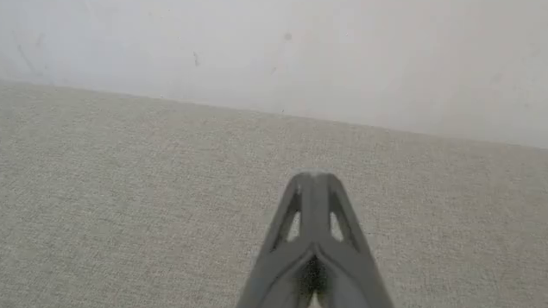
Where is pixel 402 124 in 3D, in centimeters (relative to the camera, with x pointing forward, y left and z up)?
(56.5, -17.3, 4.0)

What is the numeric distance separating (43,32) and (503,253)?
621 millimetres

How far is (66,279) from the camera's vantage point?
0.264 metres

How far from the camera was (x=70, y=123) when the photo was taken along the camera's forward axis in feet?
1.361

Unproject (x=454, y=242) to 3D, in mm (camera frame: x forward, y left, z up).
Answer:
(301, -129, -64)

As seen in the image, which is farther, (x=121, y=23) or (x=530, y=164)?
(x=121, y=23)

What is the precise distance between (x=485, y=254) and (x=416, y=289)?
68 millimetres

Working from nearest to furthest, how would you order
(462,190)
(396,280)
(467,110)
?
1. (396,280)
2. (462,190)
3. (467,110)

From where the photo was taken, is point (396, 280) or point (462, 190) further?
point (462, 190)

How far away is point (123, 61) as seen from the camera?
605mm

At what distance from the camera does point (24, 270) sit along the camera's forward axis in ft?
0.881

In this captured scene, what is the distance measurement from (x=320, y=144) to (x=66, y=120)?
0.242 metres

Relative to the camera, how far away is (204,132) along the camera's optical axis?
0.410 meters

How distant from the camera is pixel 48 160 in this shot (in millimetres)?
359

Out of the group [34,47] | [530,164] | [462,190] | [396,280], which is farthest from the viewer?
[34,47]

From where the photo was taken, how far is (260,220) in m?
0.307

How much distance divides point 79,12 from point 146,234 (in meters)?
0.406

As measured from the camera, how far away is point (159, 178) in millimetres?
344

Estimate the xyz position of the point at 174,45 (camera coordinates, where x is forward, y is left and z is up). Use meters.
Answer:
(0.572, 0.132, 0.144)

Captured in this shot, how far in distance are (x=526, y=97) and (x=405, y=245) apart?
13.21 inches

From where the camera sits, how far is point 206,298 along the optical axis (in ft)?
0.833

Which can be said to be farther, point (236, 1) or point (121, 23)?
point (121, 23)

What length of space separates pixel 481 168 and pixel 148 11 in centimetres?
43.6
